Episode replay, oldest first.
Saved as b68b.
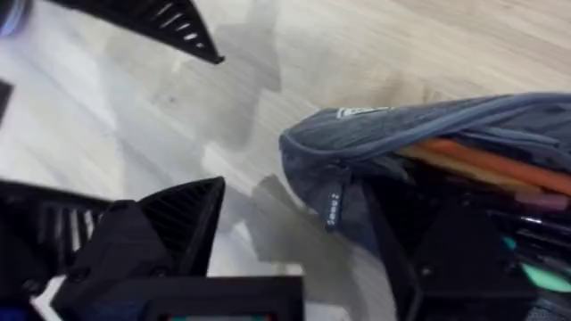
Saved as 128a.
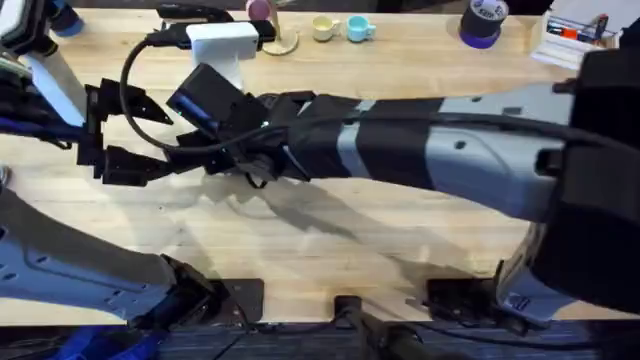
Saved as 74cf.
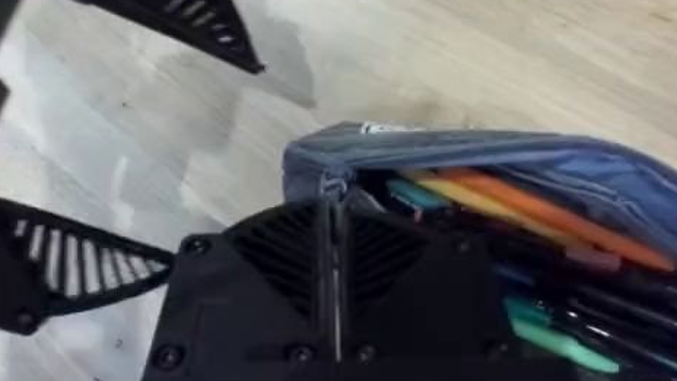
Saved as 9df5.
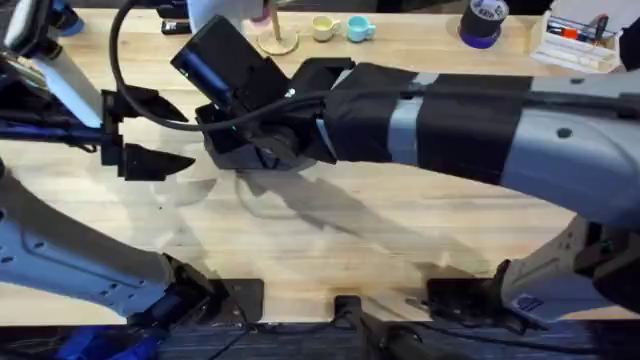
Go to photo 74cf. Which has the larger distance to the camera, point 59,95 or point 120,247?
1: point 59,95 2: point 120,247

1

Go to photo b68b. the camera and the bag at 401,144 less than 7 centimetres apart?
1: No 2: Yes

1

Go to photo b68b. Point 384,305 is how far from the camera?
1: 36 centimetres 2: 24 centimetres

2

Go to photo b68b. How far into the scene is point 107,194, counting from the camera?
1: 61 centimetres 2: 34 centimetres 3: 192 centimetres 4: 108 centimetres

2

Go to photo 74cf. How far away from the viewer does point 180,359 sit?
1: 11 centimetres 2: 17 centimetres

1

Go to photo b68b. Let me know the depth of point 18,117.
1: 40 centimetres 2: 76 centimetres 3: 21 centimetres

1

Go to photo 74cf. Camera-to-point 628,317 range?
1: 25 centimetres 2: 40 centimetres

1

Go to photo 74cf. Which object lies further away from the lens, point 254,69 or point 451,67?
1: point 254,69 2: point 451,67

2

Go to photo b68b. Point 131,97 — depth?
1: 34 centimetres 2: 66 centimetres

1

